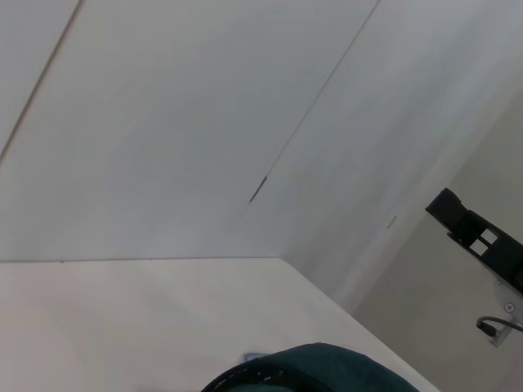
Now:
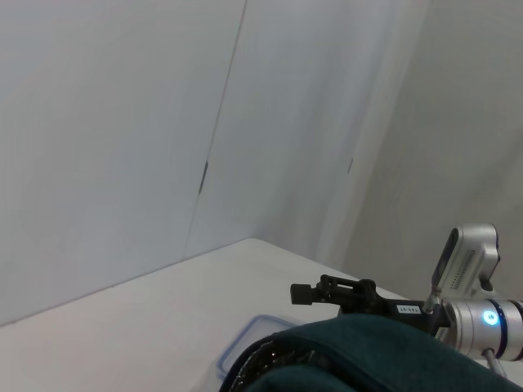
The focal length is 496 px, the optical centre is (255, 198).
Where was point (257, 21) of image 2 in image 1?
[352, 66]
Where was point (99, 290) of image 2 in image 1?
[139, 258]
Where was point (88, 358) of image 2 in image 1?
[116, 313]
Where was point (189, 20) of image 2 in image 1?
[295, 49]
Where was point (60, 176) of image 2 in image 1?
[146, 150]
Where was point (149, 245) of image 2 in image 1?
[192, 233]
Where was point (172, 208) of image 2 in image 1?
[223, 207]
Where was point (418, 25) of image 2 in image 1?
[499, 111]
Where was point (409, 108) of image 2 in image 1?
[465, 185]
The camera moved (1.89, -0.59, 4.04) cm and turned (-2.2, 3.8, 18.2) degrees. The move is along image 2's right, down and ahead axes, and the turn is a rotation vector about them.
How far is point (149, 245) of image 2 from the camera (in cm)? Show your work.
Same point in image 1: (192, 233)
Lens distortion: small
Corrected for the turn = (192, 233) rotated by (2.2, -3.8, -18.2) degrees = (170, 238)
Parallax in x = 170 - 149 = 21 px
Pixels from centre = 170 - 255 = -85 px
Depth = (focal length · move right - pixels from centre · move ahead) / parallax = (496 · 1.89 - (-85) · 4.04) / 21 = (937.44 - (-343.4)) / 21 = 1280.84 / 21 = 61.0 cm
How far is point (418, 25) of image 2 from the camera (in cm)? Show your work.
Same point in image 1: (499, 111)
Lens distortion: small
Corrected for the turn = (499, 111) rotated by (2.2, -3.8, -18.2) degrees = (421, 28)
Parallax in x = 421 - 418 = 3 px, too small to triangulate
Depth ≈ 151.5 cm
